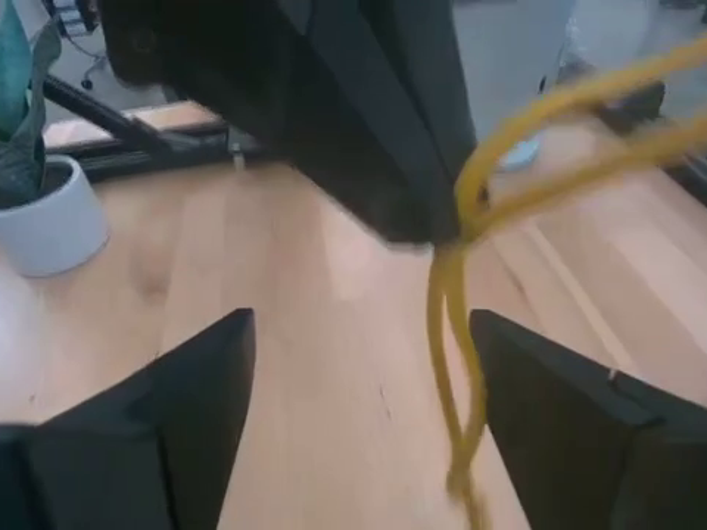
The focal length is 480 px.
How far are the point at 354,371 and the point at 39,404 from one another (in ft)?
0.747

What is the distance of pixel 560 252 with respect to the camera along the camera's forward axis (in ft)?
1.341

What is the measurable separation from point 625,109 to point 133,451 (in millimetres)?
620

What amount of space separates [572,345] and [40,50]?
47.8 cm

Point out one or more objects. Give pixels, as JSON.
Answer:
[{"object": "yellow band", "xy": [452, 339]}]

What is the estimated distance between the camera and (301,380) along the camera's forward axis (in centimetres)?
32.9

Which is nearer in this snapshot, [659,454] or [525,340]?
[659,454]

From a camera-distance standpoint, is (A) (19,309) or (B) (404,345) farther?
(A) (19,309)

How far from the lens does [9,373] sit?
34.4 cm

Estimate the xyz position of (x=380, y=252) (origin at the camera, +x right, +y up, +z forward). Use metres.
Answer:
(0.023, 0.011, 0.421)

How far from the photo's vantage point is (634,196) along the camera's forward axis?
459 millimetres

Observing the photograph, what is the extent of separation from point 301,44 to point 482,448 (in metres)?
0.273

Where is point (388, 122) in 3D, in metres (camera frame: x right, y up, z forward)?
(0.005, 0.021, 0.070)

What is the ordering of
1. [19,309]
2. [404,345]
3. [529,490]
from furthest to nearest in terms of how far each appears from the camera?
[19,309] > [404,345] > [529,490]

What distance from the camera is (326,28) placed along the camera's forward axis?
6.6 cm

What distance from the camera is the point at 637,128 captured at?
525mm

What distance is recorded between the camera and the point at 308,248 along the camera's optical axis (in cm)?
43.2

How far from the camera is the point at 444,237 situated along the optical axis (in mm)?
78
